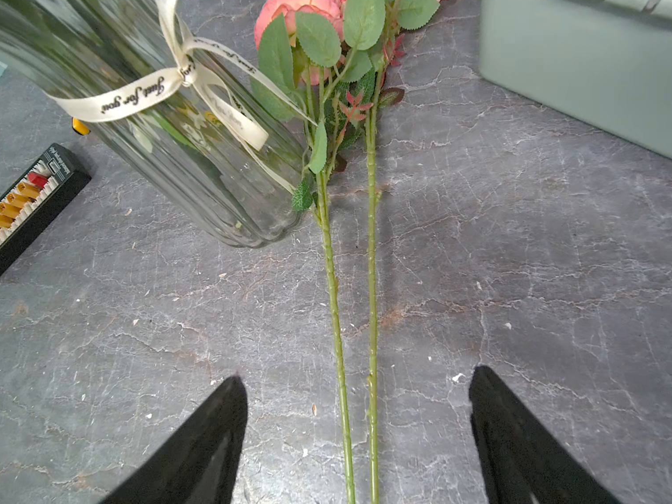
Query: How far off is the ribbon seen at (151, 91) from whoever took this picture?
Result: In camera coordinates, the ribbon seen at (151, 91) has a depth of 5.3 inches.
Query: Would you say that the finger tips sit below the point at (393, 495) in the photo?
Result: No.
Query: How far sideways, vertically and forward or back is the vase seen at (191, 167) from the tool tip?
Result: To land the fingertips on the vase seen at (191, 167), translate the gripper 3.9 inches to the left, 1.6 inches up and 4.4 inches forward.
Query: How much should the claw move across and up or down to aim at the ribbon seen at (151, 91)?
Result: In the wrist camera view, aligning the jaws with the ribbon seen at (151, 91) takes a move of 3.6 inches to the left and 3.2 inches up.
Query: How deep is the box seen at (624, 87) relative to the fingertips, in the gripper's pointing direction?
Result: The forward offset of the box seen at (624, 87) from the gripper's fingertips along the gripper's axis is 5.6 inches.
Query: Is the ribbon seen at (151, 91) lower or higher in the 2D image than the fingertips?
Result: The ribbon seen at (151, 91) is higher in the 2D image.
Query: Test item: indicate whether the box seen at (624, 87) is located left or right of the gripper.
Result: To line up with the box seen at (624, 87), the gripper must shift right.
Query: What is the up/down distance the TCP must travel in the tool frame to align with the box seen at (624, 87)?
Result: Viewed through the wrist-mounted camera, the box seen at (624, 87) is displaced vertically from the gripper's boresight by 3.1 inches up.
